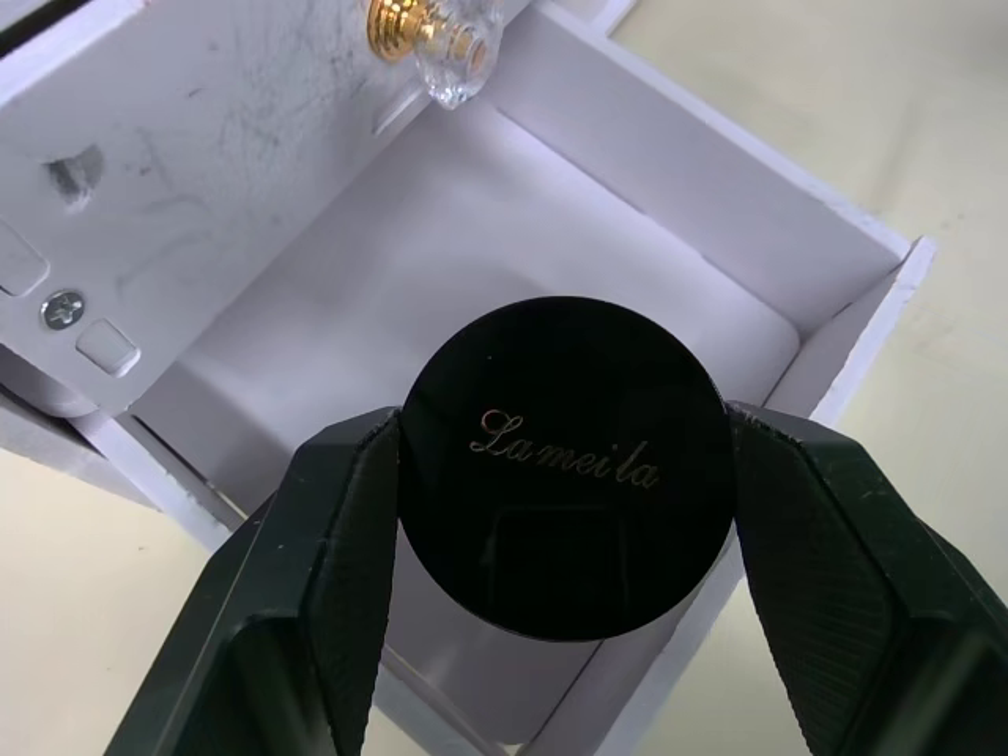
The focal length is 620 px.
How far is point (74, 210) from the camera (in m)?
0.07
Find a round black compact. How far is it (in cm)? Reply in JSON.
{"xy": [569, 468], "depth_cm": 9.0}
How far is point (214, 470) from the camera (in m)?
0.14
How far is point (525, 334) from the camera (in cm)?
9.2
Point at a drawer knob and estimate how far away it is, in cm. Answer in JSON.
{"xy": [452, 35], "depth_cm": 11.0}
